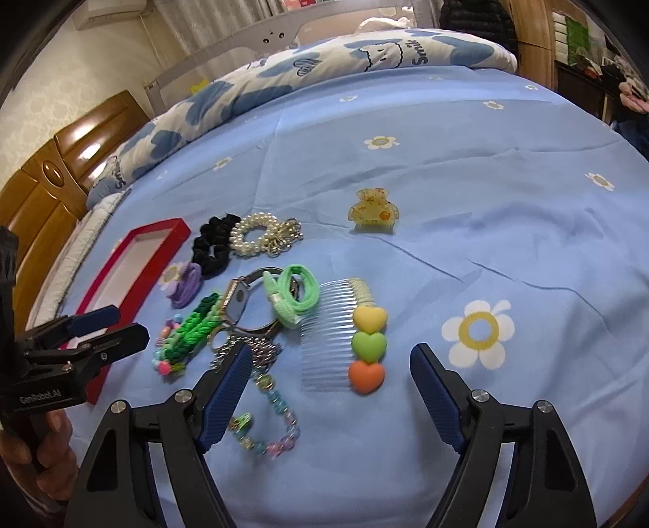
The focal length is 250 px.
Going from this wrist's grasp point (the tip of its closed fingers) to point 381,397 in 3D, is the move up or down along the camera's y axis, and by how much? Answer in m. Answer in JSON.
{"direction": "down", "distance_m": 0.037}

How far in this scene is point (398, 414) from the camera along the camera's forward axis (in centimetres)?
13.0

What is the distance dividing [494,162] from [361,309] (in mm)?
301

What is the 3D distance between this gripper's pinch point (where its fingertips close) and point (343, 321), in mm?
50

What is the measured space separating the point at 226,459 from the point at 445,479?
0.140m

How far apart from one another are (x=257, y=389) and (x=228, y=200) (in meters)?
0.265

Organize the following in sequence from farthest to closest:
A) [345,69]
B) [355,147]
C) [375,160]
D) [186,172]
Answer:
[345,69] > [186,172] > [355,147] > [375,160]

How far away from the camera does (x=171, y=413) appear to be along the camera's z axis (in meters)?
0.060

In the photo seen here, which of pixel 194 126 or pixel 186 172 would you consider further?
pixel 194 126

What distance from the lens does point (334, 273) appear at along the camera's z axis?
8.31 inches

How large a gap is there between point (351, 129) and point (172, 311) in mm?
395

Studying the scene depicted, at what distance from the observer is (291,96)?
0.617m

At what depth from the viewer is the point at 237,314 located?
201mm

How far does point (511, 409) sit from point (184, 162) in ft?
2.191

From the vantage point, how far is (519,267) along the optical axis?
0.170m

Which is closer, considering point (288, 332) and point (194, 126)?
point (288, 332)

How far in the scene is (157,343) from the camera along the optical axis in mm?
196

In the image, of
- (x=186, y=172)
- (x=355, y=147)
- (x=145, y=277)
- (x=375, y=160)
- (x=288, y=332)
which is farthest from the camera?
(x=186, y=172)

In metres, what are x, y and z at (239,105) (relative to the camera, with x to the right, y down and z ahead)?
(-0.306, -0.586, 0.659)

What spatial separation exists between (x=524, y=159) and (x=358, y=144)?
27.1 centimetres

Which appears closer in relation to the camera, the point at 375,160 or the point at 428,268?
the point at 428,268

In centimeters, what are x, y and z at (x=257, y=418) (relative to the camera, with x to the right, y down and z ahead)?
(-4.9, 9.5, 14.5)

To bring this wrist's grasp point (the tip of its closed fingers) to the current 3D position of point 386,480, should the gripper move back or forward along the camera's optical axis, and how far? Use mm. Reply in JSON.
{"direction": "back", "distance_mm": 23}

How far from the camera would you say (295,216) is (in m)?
0.269

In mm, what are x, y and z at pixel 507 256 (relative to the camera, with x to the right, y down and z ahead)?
(158, -20, 181)

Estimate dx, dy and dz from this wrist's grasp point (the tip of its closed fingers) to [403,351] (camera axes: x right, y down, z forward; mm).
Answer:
(48, 12, 26)

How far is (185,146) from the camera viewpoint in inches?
22.86
